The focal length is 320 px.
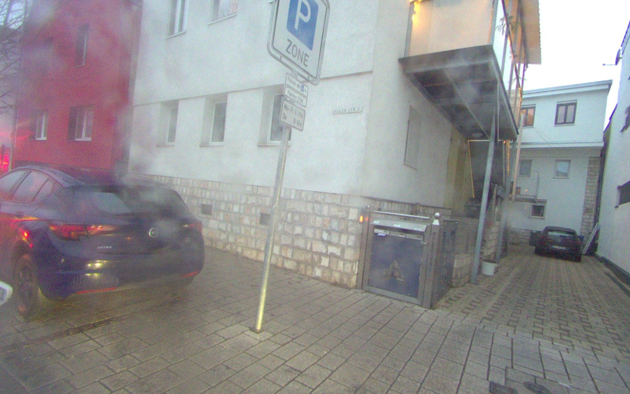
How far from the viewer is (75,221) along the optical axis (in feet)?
9.90

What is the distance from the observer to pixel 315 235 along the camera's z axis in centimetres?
570

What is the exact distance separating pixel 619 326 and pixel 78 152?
1507cm

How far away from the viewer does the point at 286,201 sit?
6.17 metres

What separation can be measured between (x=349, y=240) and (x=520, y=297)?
3807mm

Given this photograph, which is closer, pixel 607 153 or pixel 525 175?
pixel 607 153

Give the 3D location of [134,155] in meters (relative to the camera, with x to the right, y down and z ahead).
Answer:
(-5.37, -1.42, 9.57)

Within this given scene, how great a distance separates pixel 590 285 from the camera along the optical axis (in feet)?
30.0

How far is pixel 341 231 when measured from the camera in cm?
543

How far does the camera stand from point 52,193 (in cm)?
330

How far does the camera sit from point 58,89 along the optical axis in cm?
1230

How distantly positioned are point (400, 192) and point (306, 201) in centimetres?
202

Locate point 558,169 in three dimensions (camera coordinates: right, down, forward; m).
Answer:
(15.63, -2.23, 20.88)

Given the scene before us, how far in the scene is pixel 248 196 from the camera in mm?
6714

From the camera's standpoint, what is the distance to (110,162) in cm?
1025

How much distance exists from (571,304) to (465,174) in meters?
5.69

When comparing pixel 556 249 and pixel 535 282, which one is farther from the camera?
pixel 556 249

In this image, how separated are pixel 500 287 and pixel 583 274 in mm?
6797

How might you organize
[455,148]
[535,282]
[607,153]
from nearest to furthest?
[535,282]
[455,148]
[607,153]

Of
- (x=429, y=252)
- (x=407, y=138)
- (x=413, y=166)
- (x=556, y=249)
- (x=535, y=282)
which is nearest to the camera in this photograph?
(x=429, y=252)

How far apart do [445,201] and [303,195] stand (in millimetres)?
5376

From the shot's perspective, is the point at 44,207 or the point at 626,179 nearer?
the point at 44,207

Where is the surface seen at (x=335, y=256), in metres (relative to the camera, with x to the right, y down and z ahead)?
(0.33, 0.83, 5.45)
